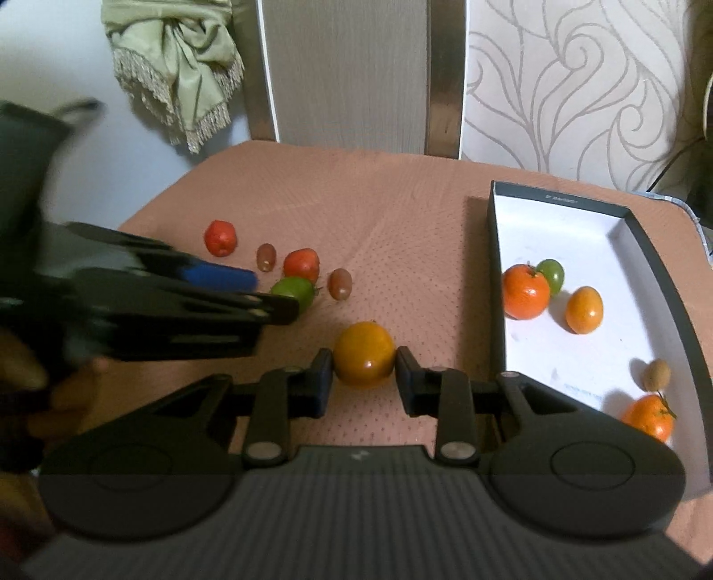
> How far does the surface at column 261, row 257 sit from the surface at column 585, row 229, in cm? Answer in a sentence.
As the crow flies, the surface at column 585, row 229 to the surface at column 261, row 257 is 33.7 centimetres.
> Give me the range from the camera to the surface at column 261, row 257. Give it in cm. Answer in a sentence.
The camera depth at the surface at column 261, row 257 is 28.2 centimetres.
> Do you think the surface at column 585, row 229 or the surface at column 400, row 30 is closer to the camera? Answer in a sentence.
Of the two, the surface at column 585, row 229 and the surface at column 400, row 30, the one nearest the camera is the surface at column 585, row 229.
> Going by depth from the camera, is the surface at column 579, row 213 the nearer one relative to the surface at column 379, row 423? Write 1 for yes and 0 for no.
0
